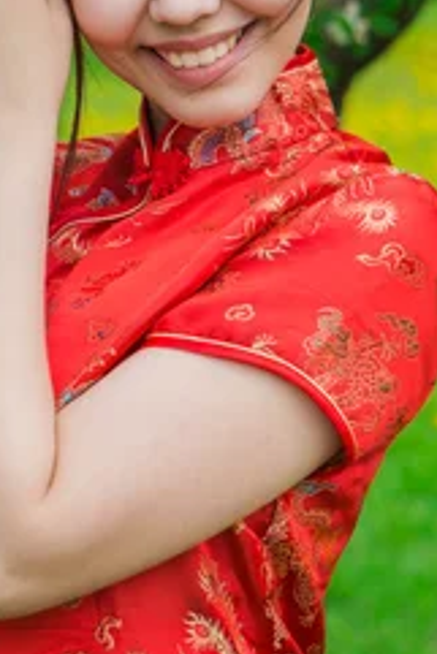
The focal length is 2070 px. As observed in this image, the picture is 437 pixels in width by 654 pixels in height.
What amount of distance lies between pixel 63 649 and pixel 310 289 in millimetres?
334

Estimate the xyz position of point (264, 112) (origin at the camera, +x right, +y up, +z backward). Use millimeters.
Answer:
(37, 173, -1676)

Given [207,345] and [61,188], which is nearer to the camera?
[207,345]

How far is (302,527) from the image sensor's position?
5.41 feet

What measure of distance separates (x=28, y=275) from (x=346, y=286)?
9.4 inches

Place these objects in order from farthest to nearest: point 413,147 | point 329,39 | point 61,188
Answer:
point 413,147
point 329,39
point 61,188

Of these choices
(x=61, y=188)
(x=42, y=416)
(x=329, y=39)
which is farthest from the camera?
(x=329, y=39)

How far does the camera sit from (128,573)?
1526mm

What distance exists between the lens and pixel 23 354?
1.51 m

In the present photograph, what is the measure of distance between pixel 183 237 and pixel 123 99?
1140 cm

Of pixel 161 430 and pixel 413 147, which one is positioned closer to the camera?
pixel 161 430

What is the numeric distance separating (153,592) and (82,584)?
0.09 meters

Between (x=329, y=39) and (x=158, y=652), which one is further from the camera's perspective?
(x=329, y=39)

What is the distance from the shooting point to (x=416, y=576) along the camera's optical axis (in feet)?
17.0

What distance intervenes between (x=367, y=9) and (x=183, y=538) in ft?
5.08

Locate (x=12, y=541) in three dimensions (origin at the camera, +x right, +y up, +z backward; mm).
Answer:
(-147, -153, -1472)

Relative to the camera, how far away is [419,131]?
12.8 metres

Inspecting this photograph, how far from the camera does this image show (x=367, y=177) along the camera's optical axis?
5.38ft

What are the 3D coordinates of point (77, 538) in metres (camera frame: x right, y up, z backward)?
(-0.10, -0.15, -1.48)

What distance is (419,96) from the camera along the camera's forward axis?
15.0 meters

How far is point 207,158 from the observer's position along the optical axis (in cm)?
167

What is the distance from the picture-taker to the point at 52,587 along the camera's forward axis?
150 cm

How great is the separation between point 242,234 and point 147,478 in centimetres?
22
